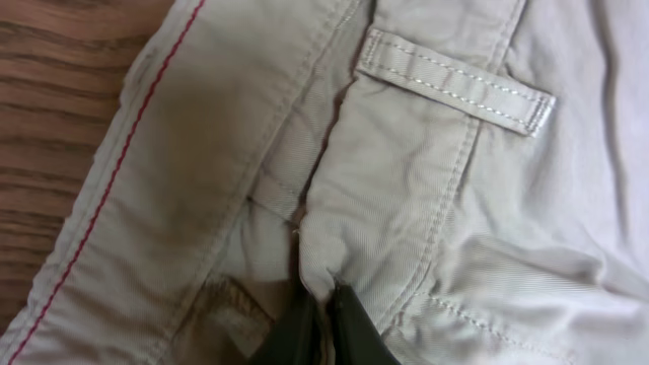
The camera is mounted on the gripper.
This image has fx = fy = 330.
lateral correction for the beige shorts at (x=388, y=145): right: 0.021 metres
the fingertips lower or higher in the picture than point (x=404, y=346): higher
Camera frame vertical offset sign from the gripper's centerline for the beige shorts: up
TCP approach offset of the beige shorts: 0.028 metres
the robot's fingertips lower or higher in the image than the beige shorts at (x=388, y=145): lower
